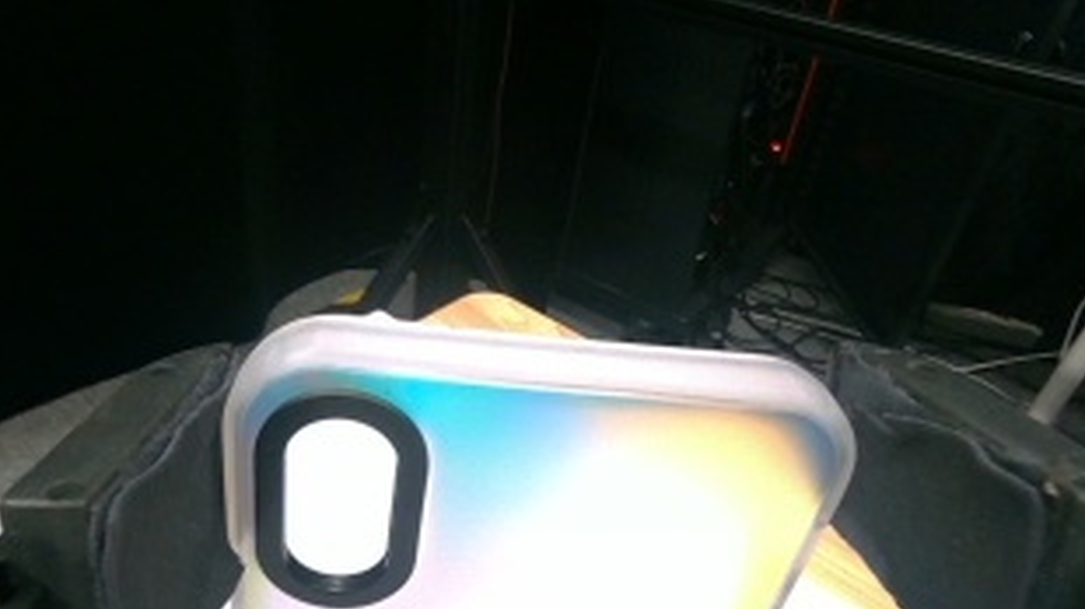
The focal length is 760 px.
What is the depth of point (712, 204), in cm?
143.4
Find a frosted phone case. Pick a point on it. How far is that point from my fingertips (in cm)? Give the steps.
Where the fingertips would meet: at (520, 380), depth ≈ 11.2 cm
Frosted phone case: at (617, 474), depth ≈ 8.3 cm
Forward = object depth − fingertip depth = 8.3 − 11.2 = -2.9 cm
Right of the fingertips ≈ 0.8 cm
Down from the fingertips ≈ 0.9 cm
Distance = √(forward² + right² + down²) = √((-2.9)² + 0.8² + 0.9²) = 3.1 cm
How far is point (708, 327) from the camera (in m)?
1.64
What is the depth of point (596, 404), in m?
0.08
